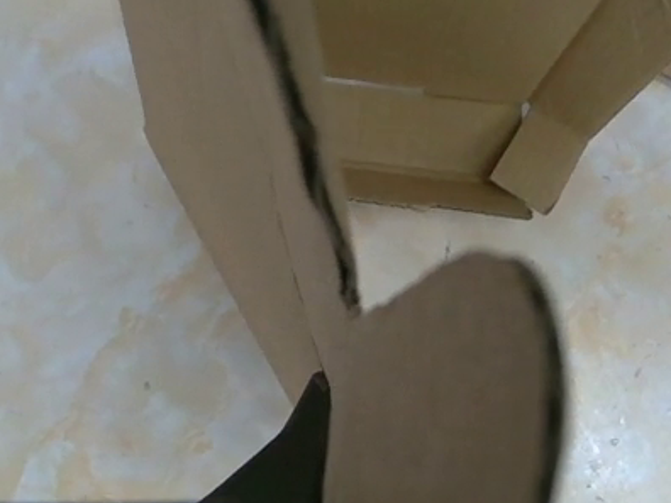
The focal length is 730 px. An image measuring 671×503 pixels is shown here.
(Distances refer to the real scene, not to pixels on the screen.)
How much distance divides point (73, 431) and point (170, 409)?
0.034 m

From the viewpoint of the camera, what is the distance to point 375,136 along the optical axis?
0.268 m

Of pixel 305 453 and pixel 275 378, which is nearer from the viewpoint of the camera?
pixel 305 453

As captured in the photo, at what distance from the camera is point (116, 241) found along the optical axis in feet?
0.872

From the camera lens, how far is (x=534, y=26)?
0.215 m

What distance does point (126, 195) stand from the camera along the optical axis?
26.9 centimetres

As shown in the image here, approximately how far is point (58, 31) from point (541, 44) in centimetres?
17.4

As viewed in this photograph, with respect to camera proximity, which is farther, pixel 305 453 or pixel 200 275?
pixel 200 275

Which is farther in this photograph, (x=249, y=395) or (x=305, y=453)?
(x=249, y=395)

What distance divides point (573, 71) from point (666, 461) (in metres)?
0.156

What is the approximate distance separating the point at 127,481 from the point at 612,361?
187 millimetres

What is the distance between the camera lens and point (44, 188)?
0.871 feet

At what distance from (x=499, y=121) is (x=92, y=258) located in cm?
15.3

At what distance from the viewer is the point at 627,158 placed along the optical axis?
29.7 cm

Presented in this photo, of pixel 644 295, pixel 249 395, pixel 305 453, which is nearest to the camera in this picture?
pixel 305 453

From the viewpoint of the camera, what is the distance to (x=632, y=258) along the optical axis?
29.0cm

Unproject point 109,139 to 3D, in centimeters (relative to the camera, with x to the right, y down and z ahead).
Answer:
(-8.3, -4.1, 27.1)

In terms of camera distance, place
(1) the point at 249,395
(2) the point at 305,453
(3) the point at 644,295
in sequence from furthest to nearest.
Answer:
(3) the point at 644,295 > (1) the point at 249,395 > (2) the point at 305,453

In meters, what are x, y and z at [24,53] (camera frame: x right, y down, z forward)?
(-0.114, -0.072, 0.273)

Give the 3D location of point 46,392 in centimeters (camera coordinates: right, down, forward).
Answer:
(-10.1, 4.9, 25.4)

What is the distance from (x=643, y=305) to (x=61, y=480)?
228mm

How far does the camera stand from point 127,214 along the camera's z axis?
26.8cm

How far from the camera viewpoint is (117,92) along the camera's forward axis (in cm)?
27.5
